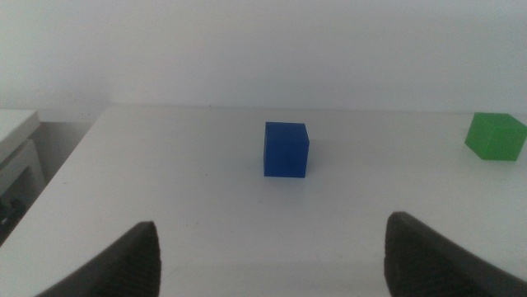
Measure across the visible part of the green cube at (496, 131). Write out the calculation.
Actual size ~ 6.9 cm
Opposite edges: (495, 160), (497, 113)
Apparent size = sqrt((497 - 495)**2 + (160 - 113)**2) = 47 px
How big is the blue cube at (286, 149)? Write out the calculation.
Actual size ~ 6.9 cm
Opposite edges: (285, 176), (287, 123)
Apparent size = sqrt((287 - 285)**2 + (176 - 123)**2) = 53 px
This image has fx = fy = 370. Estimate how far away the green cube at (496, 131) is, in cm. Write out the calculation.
Depth = focal length * actual size / apparent size = 370 * 6.9 / 47 = 54.3 cm
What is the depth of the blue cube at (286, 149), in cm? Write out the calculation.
Depth = focal length * actual size / apparent size = 370 * 6.9 / 53 = 48.2 cm
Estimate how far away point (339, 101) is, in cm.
65.5
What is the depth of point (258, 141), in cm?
54.8
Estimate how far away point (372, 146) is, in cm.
54.7
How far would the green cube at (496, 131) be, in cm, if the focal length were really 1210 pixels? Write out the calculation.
Depth = focal length * actual size / apparent size = 1210 * 6.9 / 47 = 177.6 cm
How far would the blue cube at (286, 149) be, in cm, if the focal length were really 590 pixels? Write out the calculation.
Depth = focal length * actual size / apparent size = 590 * 6.9 / 53 = 76.8 cm
